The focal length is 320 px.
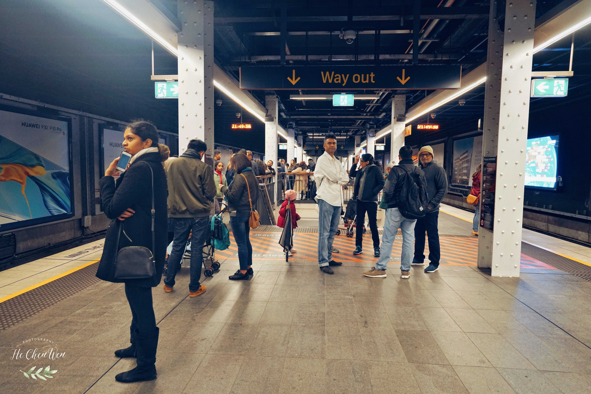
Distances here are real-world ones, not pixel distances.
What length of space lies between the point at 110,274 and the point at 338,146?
3381 centimetres

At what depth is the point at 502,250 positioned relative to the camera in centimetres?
468

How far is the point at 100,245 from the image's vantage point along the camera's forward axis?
677 centimetres

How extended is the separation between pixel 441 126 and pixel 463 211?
7411mm

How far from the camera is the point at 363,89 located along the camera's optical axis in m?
5.53

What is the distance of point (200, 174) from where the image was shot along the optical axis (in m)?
3.80

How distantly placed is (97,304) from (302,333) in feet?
7.66

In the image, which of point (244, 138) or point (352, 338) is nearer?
point (352, 338)

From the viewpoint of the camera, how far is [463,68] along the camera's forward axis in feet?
31.4

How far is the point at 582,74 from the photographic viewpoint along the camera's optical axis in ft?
26.5

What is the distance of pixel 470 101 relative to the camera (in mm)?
12289

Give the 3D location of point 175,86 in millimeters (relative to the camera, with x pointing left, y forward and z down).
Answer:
(2018, 5484, -1858)

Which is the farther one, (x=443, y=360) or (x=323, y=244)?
(x=323, y=244)

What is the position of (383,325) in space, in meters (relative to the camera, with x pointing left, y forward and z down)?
(-0.84, 3.13, 1.24)

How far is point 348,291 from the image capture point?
4.02 m

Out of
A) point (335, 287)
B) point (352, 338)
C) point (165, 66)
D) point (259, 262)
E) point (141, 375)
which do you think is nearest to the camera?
point (141, 375)

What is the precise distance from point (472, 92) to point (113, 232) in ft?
37.3

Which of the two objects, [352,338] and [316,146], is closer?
[352,338]

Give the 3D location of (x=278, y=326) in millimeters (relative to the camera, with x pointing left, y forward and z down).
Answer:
(165, 3090, 1233)

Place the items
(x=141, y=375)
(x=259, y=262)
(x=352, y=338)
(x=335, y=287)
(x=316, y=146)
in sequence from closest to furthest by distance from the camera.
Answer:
(x=141, y=375)
(x=352, y=338)
(x=335, y=287)
(x=259, y=262)
(x=316, y=146)

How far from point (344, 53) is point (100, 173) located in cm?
704

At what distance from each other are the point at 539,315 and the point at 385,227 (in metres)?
1.91

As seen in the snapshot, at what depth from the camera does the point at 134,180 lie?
2100mm
